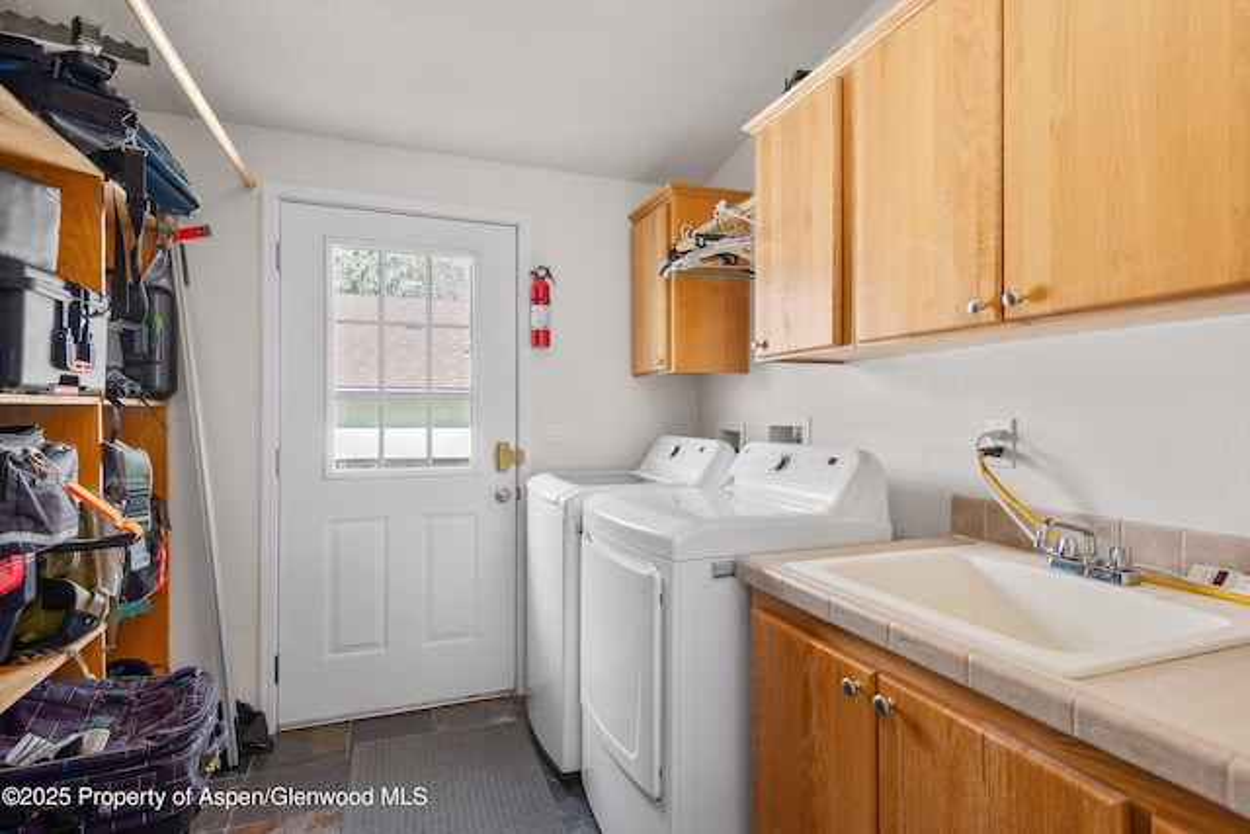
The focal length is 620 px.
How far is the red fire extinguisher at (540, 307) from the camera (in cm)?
274.4
